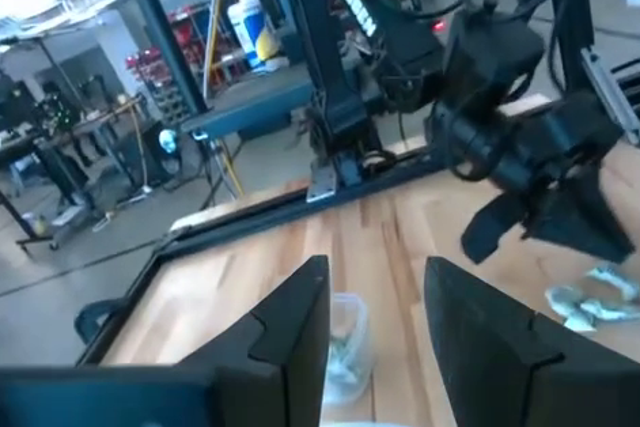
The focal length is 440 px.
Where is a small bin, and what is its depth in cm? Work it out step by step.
Pixel: (351, 351)
Endpoints: (346, 403), (355, 295)
Span in the image = sqrt((355 - 346)^2 + (403 - 295)^2) = 108 px
True span: about 9.0 cm
Distance = focal length * true span / span in the image = 440 * 9.0 / 108 = 36.7 cm
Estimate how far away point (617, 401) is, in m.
0.043
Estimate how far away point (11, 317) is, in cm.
296.8
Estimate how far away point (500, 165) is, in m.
0.380
